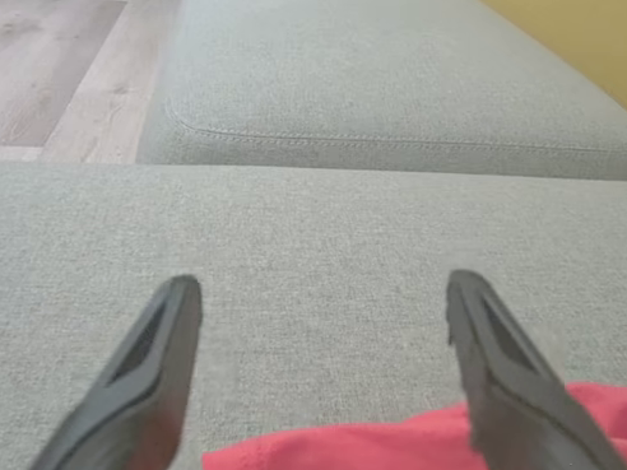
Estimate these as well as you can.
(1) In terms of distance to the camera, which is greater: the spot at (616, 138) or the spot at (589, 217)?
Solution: the spot at (616, 138)
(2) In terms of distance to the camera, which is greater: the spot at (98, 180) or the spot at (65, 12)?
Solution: the spot at (65, 12)
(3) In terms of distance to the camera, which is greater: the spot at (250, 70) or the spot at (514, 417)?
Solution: the spot at (250, 70)
